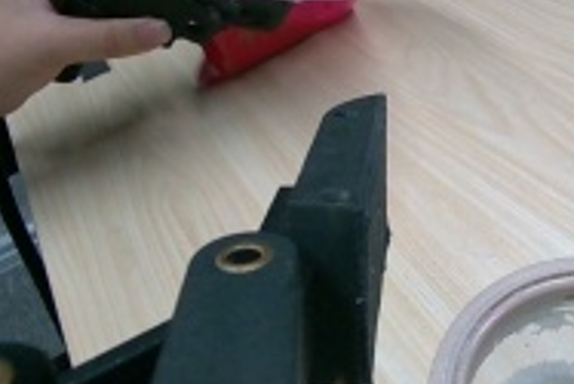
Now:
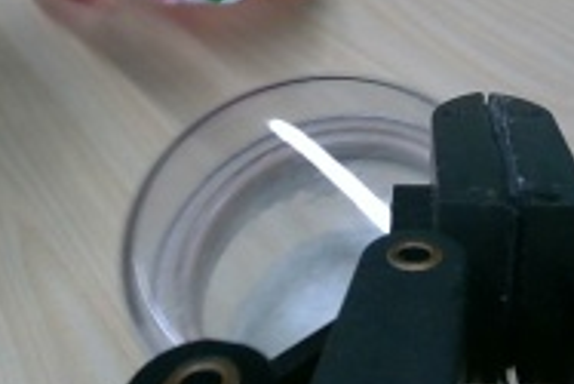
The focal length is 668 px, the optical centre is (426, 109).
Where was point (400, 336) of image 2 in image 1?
on the gripper
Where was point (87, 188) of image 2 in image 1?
hidden
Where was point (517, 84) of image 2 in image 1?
out of view
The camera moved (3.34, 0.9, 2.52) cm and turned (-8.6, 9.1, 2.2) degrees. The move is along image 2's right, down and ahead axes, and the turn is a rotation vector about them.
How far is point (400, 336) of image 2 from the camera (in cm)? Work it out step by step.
In image 1: it moves with the camera, so can't triangulate
Estimated depth ≈ 6.1 cm
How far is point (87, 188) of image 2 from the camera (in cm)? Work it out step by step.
In image 1: hidden, so can't triangulate
Estimated depth ≈ 27.4 cm
